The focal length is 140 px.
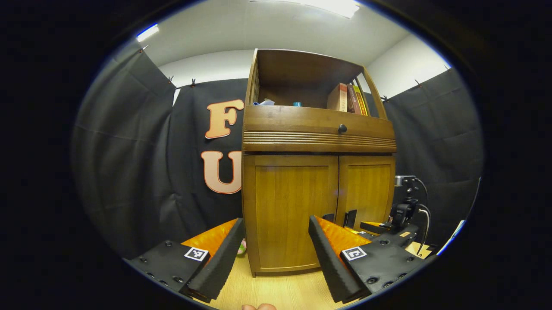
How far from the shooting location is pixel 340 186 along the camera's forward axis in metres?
0.38

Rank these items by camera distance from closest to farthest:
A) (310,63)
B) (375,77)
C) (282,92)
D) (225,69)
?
(310,63) < (282,92) < (225,69) < (375,77)

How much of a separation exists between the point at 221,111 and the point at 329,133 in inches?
31.63

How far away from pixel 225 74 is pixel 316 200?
4.351 ft

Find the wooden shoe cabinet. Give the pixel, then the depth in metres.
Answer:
(319, 141), 0.371 metres

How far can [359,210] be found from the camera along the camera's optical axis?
1.220 feet

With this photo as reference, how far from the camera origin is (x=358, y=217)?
14.52 inches

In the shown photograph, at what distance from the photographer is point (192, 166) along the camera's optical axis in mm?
861

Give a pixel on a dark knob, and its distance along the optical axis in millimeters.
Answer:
[342, 128], 364 millimeters

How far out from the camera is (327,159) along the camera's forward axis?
0.39 m

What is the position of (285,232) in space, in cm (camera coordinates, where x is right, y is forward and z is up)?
(3.0, 35.8, -26.0)

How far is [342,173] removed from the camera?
0.38 metres

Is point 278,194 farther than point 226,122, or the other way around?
point 226,122

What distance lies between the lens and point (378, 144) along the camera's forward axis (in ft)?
1.25

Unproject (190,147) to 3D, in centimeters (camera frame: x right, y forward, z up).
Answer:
(-61.2, 85.9, 7.8)

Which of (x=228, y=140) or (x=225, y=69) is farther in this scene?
(x=225, y=69)

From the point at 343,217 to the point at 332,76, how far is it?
83.8 cm

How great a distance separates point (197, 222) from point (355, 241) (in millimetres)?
1108

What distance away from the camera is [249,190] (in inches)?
14.15
